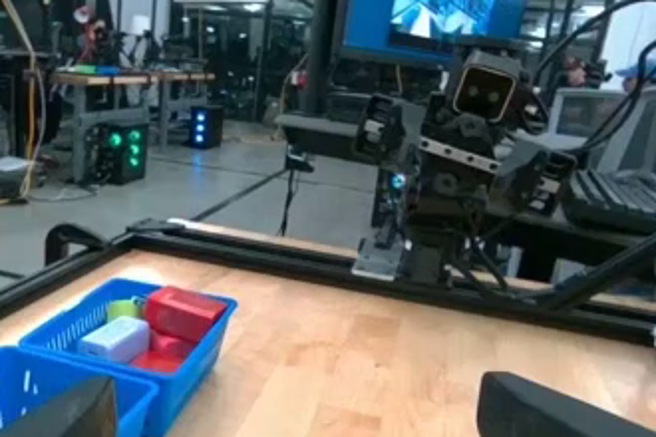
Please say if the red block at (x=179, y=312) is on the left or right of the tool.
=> left
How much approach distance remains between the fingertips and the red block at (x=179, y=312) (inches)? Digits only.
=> 15.2
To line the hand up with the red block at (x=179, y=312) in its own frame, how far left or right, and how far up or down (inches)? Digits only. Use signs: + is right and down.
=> -2.2, 5.7
